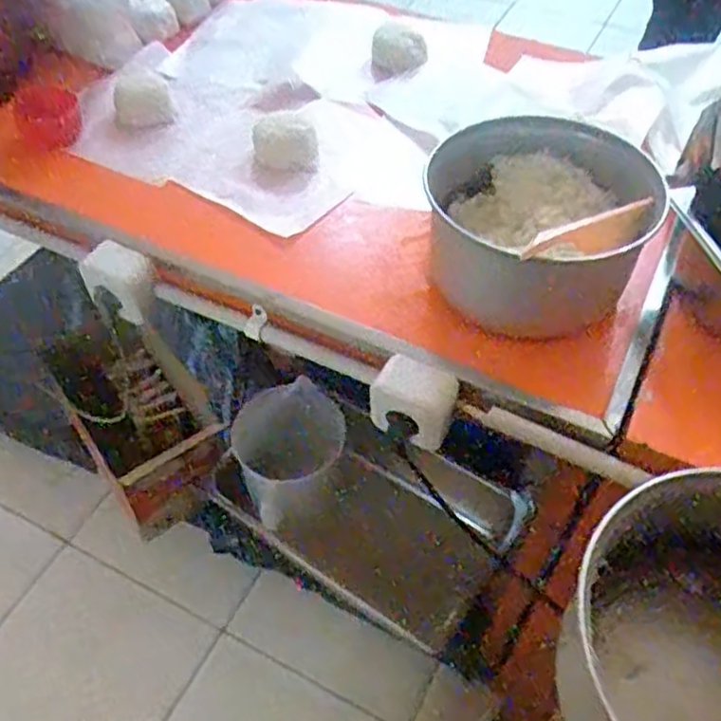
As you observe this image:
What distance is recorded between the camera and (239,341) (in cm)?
80.2

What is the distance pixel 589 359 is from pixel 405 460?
0.24 meters

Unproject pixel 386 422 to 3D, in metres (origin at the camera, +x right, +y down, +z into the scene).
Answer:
(0.027, 0.065, 0.751)

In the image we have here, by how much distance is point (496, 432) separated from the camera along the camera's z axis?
2.416 ft

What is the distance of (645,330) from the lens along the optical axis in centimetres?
80.5

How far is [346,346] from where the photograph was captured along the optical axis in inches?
31.84

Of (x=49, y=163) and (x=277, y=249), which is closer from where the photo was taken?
(x=49, y=163)

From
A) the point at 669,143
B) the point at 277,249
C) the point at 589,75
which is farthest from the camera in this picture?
the point at 589,75

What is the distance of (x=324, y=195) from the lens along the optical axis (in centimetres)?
99.6

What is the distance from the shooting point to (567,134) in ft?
2.52

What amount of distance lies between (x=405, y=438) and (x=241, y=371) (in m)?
0.20

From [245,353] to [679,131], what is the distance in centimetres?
67.3

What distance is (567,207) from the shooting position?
2.592 ft

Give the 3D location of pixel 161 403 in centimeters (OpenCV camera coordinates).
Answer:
(-22.8, 4.9, 81.9)

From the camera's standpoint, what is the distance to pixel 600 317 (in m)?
0.79

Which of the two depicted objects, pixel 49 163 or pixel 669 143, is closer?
pixel 49 163

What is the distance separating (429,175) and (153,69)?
51.5 centimetres

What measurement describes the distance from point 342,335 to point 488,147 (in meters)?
0.26

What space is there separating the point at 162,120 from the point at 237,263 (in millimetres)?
271

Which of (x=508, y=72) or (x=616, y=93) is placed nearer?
(x=616, y=93)

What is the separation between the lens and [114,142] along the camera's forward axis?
0.99m

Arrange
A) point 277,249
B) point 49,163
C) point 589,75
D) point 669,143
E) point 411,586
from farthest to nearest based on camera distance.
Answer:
point 589,75 > point 669,143 > point 277,249 > point 411,586 > point 49,163

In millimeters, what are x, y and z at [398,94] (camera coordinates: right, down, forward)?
(59, -407, 1092)
